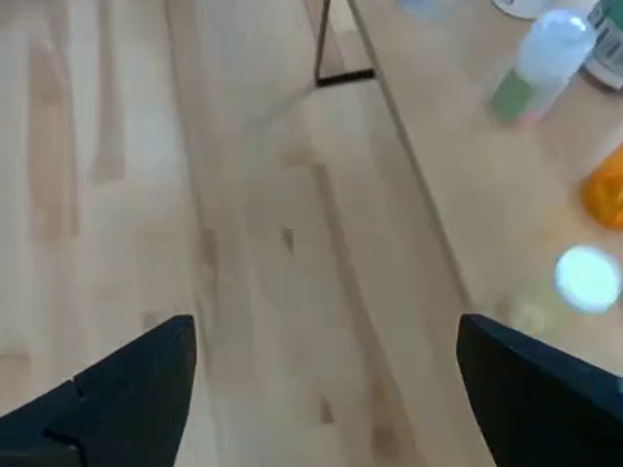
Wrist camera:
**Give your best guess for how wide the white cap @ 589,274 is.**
About 0.026 metres.

